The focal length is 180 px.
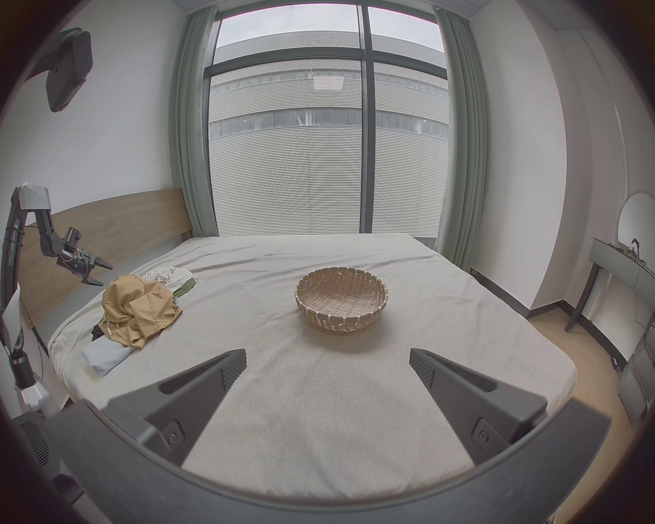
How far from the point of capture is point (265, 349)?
0.405 m

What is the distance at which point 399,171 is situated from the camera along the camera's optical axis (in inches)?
51.11

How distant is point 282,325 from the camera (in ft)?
1.593

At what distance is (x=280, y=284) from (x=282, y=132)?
131.4 centimetres

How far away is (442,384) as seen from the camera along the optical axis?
0.203 feet

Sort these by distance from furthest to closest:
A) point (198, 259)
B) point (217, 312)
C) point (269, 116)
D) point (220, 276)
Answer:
point (269, 116)
point (198, 259)
point (220, 276)
point (217, 312)

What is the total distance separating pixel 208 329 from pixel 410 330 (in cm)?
59.2

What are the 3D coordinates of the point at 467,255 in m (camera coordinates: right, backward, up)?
(1.336, -1.407, 0.075)

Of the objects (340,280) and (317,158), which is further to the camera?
(317,158)

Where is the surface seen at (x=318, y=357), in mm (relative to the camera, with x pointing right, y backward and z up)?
(-20, -385, -221)

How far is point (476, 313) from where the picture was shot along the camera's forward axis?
0.489 m

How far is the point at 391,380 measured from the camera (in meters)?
0.316

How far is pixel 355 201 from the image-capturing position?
1.513 meters

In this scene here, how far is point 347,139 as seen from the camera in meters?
1.305

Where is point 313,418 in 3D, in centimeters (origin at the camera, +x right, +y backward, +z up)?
(-2.4, -25.5, -28.2)

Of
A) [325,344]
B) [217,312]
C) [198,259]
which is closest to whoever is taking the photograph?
[325,344]

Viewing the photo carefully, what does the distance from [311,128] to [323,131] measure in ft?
0.348

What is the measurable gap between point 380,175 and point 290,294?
1215 mm

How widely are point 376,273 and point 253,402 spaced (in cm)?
66.5

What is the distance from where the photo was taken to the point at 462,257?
1.445 meters

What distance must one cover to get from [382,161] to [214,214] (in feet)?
4.988

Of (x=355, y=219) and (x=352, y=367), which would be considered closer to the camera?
(x=352, y=367)

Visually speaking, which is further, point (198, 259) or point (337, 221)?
point (337, 221)
